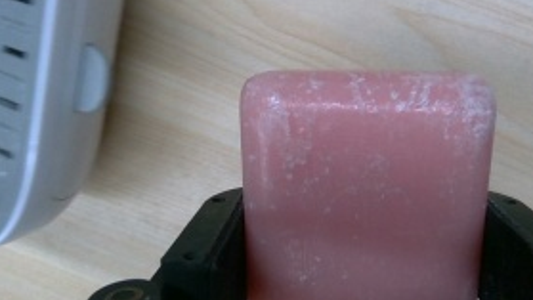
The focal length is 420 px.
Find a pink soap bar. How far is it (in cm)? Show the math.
Pixel: (367, 142)
Opposite edges: (247, 238), (480, 238)
Size in the image = 480 - 247 = 233 px
Actual size ~ 4.5 cm
Depth = focal length * actual size / size in the image = 420 * 4.5 / 233 = 8.1 cm
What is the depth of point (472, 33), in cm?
15.2
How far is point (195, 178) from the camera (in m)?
0.174
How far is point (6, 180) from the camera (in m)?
0.141
